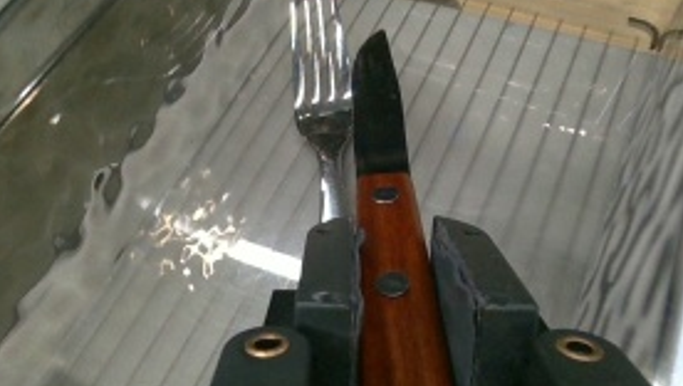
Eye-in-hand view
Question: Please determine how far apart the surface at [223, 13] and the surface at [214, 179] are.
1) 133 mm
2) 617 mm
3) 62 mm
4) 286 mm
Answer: 3)

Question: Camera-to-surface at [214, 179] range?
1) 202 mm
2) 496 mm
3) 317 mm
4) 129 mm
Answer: 1)

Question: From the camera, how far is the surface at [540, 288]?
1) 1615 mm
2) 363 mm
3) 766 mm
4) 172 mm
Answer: 4)

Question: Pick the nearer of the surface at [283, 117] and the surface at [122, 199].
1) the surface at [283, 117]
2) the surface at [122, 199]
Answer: 2)

